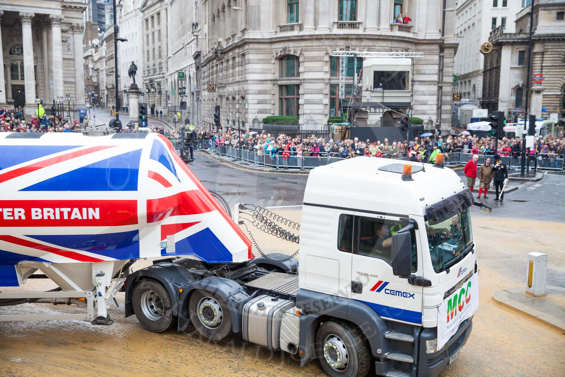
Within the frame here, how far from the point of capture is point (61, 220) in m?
7.87

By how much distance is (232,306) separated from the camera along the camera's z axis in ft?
25.8

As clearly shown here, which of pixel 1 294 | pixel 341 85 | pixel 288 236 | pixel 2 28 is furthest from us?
pixel 2 28

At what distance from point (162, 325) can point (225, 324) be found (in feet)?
4.11

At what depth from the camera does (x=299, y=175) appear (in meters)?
28.6

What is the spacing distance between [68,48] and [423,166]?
219 ft

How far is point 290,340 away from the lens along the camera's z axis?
746 cm

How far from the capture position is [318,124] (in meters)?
42.3

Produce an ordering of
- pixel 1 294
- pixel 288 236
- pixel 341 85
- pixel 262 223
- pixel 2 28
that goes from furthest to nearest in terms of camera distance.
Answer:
pixel 2 28
pixel 341 85
pixel 262 223
pixel 288 236
pixel 1 294

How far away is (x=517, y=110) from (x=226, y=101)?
46381 mm

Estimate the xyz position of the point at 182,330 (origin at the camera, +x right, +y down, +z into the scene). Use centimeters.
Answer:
(-162, 230, 855)

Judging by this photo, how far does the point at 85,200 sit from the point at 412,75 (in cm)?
3925

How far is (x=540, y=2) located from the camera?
233 feet

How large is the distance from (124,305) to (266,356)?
2882 millimetres

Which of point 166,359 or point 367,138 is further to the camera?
point 367,138

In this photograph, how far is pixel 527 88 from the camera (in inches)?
1221

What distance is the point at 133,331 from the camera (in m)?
8.89

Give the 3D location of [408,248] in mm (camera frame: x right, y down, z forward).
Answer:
(1470, 694, 6164)

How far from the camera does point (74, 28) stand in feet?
213

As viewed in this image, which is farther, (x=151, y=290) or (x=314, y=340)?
(x=151, y=290)

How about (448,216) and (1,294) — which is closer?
(448,216)

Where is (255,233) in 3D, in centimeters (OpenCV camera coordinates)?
(-83, 135, 1598)

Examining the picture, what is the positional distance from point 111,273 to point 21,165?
213cm
